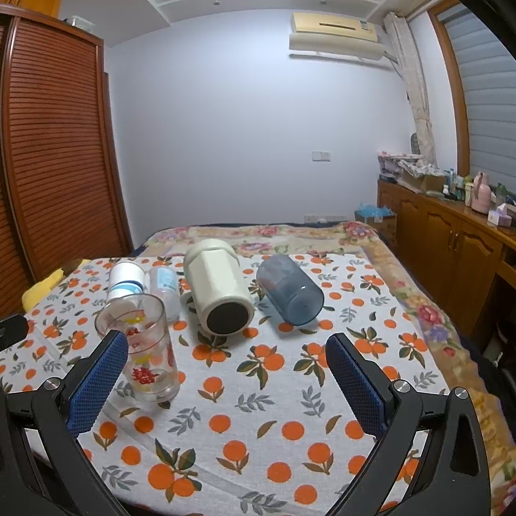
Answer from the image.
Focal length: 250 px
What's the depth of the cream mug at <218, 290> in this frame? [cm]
Looks like 28.7 cm.
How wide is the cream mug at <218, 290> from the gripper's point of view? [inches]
Around 2.8 in, I'd say.
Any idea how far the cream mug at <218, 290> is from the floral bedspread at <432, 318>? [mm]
About 756 mm, straight-line.
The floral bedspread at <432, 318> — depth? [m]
About 0.575 m.
